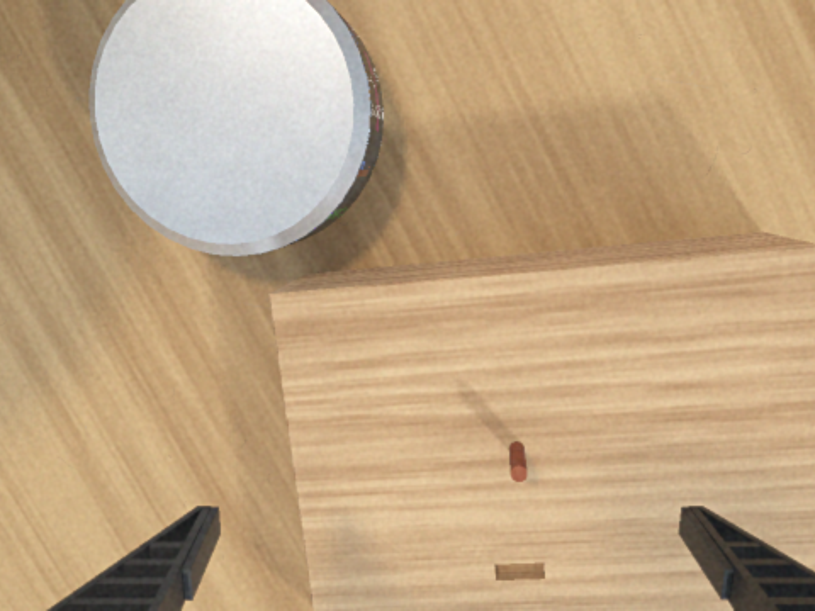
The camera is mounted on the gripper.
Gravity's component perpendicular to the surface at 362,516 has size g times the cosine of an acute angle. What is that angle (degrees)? 0 degrees.
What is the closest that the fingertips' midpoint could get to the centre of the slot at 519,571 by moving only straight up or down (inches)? 2 inches.
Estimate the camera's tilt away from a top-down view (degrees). 12 degrees.
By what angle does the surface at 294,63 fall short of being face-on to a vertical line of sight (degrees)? 0 degrees.
